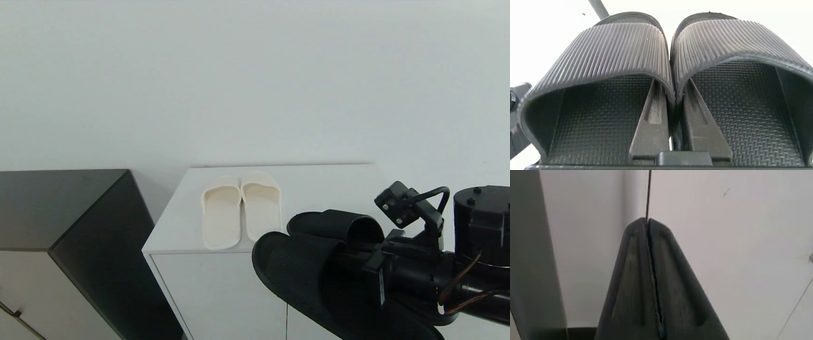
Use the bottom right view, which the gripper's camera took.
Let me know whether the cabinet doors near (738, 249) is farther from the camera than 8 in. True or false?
true
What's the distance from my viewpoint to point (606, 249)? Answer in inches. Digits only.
20
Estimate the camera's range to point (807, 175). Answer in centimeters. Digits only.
27
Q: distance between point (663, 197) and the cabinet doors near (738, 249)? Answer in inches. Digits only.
4
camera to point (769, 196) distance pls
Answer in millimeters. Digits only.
275
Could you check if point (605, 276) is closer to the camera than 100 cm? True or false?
true
